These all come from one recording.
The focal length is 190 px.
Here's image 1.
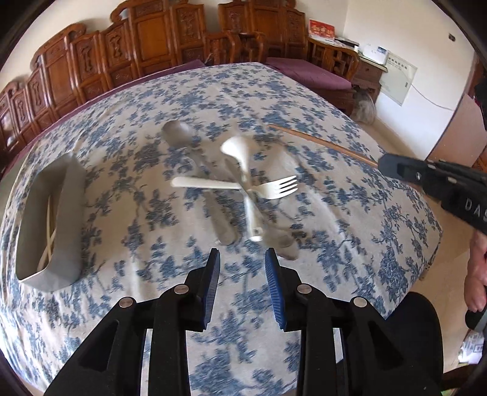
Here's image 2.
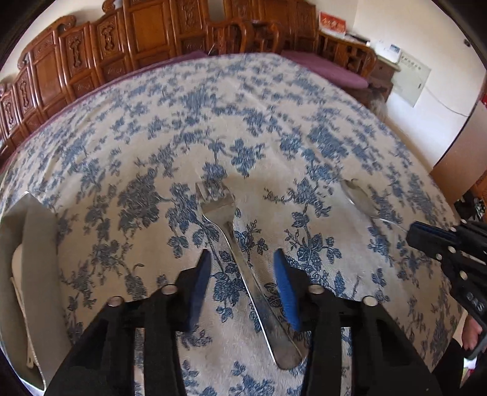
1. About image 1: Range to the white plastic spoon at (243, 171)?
Around 22.8 centimetres.
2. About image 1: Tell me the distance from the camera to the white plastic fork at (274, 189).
The depth is 22.3 centimetres.
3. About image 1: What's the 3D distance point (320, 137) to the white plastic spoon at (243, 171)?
roughly 17.4 centimetres
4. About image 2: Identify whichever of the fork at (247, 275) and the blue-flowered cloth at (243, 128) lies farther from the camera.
The farther one is the blue-flowered cloth.
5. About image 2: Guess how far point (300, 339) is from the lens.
About 10.7 centimetres from the camera.
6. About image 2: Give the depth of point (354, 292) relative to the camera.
The depth is 12.3 centimetres.
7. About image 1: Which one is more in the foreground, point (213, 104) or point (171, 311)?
Pretty sure it's point (171, 311).
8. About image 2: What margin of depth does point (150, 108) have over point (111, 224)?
10.4 centimetres, approximately.
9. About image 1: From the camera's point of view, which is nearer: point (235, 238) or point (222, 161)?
Point (235, 238), I think.
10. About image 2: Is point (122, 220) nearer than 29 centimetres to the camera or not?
yes
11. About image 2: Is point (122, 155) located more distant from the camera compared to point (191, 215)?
yes
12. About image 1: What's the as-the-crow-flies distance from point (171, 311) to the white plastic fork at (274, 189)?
They're about 18.5 centimetres apart.
